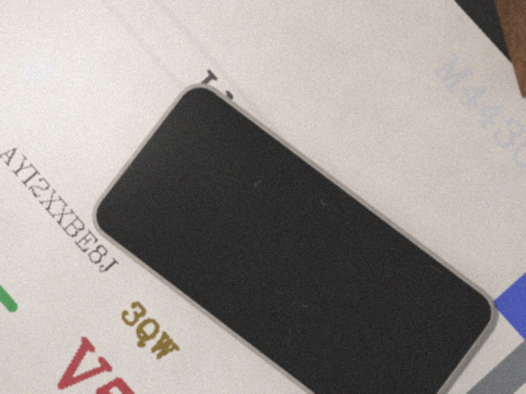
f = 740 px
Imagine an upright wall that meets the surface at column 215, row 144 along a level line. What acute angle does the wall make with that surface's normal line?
About 0°
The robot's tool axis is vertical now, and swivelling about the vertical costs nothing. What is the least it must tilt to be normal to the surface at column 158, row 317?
About 0°
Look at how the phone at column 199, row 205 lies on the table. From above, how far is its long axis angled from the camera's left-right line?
About 37°
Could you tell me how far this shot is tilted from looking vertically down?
About 3°
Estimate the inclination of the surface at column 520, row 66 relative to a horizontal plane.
About 90°
